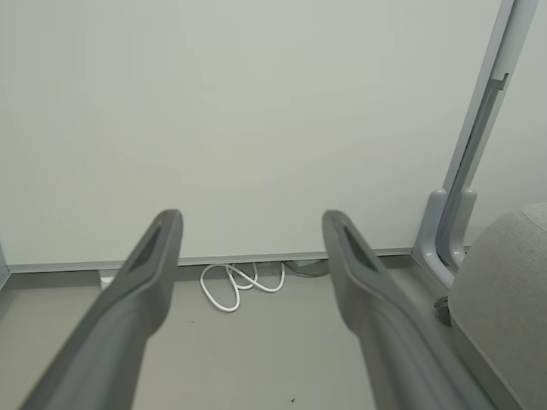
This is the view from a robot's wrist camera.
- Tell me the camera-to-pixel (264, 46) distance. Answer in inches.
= 24.6
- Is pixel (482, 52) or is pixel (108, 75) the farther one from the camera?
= pixel (482, 52)
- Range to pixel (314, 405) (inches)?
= 24.5
